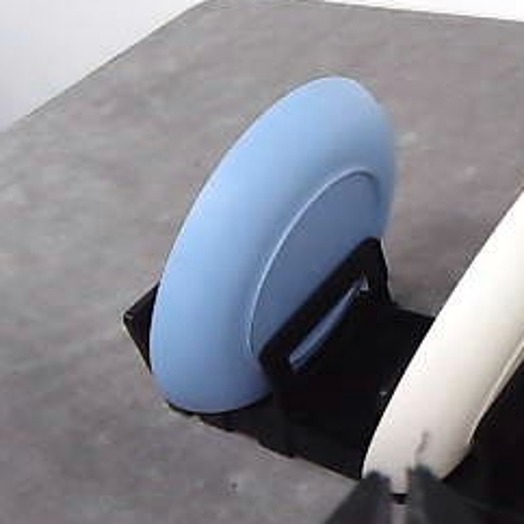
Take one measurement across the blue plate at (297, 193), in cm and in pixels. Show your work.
Real size: about 18.4 cm
Edge pixels: (162, 391), (371, 98)
Size in pixels = sqrt((371 - 162)^2 + (391 - 98)^2) = 360 px
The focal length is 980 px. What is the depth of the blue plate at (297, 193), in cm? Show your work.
Depth = focal length * real size / size in pixels = 980 * 18.4 / 360 = 50.1 cm
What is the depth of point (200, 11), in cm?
110.2
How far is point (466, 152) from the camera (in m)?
0.751
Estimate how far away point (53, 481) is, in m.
0.577
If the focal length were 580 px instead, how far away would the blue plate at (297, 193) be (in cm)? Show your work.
Depth = focal length * real size / size in pixels = 580 * 18.4 / 360 = 29.6 cm
